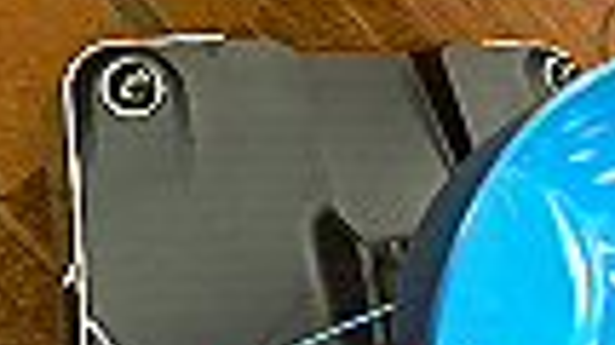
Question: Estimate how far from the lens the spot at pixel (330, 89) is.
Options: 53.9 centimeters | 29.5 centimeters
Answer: 53.9 centimeters

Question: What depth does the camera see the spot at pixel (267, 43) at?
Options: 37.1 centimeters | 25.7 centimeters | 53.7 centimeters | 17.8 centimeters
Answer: 53.7 centimeters

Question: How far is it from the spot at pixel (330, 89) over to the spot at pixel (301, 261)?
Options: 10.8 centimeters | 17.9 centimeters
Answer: 17.9 centimeters

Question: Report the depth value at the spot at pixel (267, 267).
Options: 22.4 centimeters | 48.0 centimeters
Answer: 48.0 centimeters

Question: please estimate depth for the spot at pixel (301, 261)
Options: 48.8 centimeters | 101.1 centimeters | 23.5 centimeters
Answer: 48.8 centimeters

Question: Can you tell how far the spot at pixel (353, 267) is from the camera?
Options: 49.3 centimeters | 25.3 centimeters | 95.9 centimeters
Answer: 49.3 centimeters

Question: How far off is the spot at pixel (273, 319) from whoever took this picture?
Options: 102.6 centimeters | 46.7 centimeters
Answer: 46.7 centimeters

